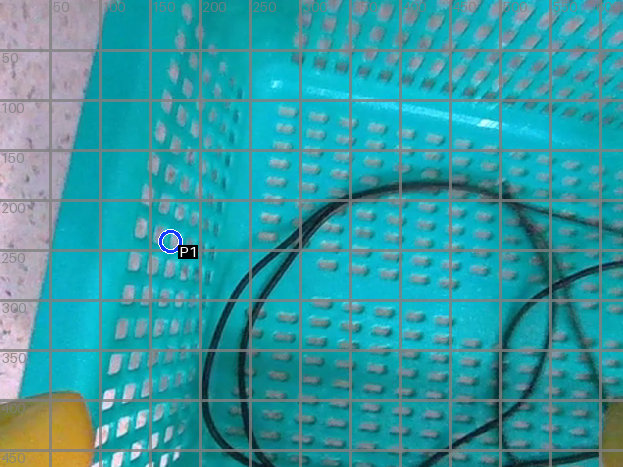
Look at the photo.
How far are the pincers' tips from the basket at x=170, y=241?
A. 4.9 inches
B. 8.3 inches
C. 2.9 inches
A
